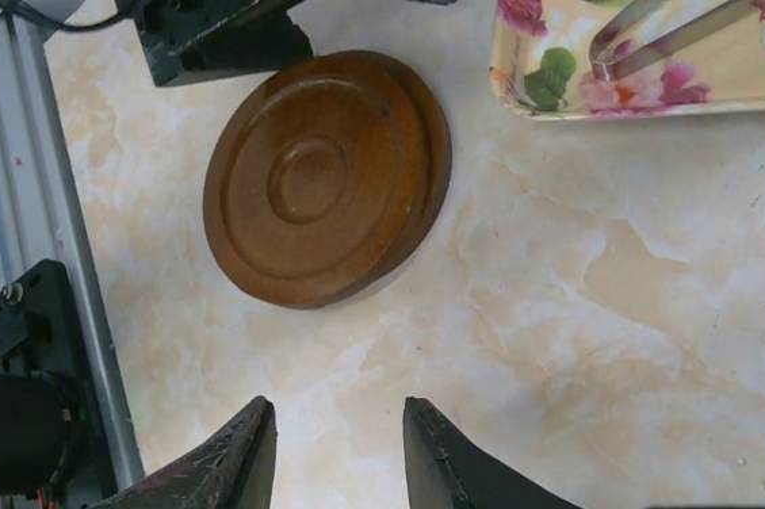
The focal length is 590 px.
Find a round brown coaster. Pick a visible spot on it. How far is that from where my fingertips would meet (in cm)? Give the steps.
Where the fingertips would meet: pixel (342, 409), depth ~ 14.9 cm
Round brown coaster: pixel (316, 199), depth ~ 25.1 cm
Forward = object depth - fingertip depth = 25.1 - 14.9 = 10.2 cm
Right of the fingertips ~ -1.4 cm
Down from the fingertips ~ -7.6 cm
Straight-line distance = sqrt(forward**2 + right**2 + down**2) = sqrt(10.2**2 + (-1.4)**2 + (-7.6)**2) = 12.8 cm
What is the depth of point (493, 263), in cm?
22.7
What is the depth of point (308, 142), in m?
0.255
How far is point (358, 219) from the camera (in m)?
0.239
